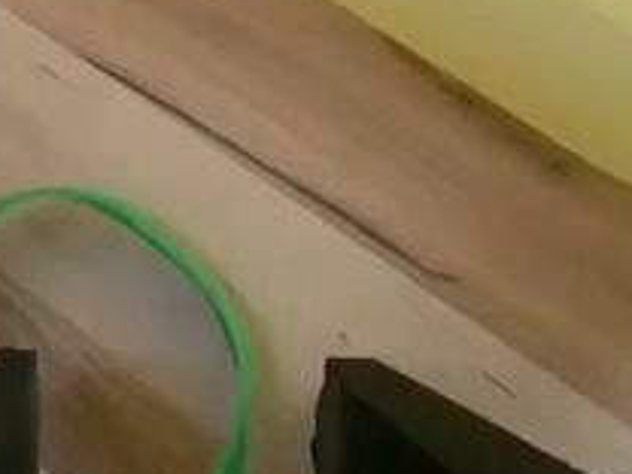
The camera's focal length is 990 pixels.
Camera-to-spot at (104,123) range?
(A) 8.4 inches
(B) 4.2 inches
(C) 2.1 inches
=> B
From the viewpoint of this shot, is the spot at (338,101) under 2.7 inches away?
(A) Yes
(B) No
=> B
What's the depth to the spot at (53,183)?
(A) 8.2 inches
(B) 15.7 inches
(C) 4.2 inches
(D) 30.1 inches
=> C
What's the camera depth reading for the spot at (527,363)?
(A) 3.9 inches
(B) 2.0 inches
(C) 2.8 inches
(D) 5.6 inches
=> A
How far do you reckon the spot at (37,150) is from the spot at (338,101)?
(A) 0.7 inches
(B) 0.4 inches
(C) 2.5 inches
(D) 1.3 inches
=> D
What's the depth to the spot at (74,350)?
(A) 2.3 inches
(B) 4.2 inches
(C) 7.7 inches
=> B
The spot at (37,150) is how far from the camera?
(A) 1.6 inches
(B) 6.9 inches
(C) 2.6 inches
(D) 4.3 inches
=> D
the depth at the spot at (590,323)?
(A) 6.7 inches
(B) 2.3 inches
(C) 3.9 inches
(D) 11.5 inches
=> C
